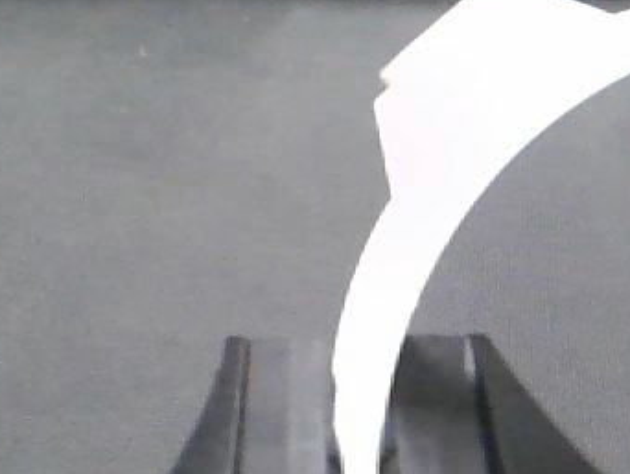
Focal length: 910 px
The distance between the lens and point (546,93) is 0.124 m.
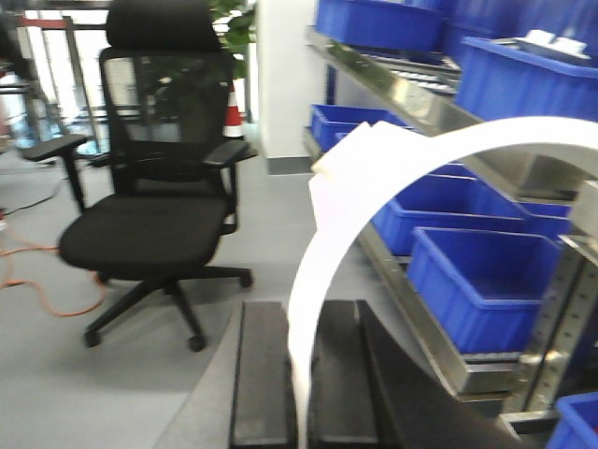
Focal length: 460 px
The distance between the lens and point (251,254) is 2.160 m.
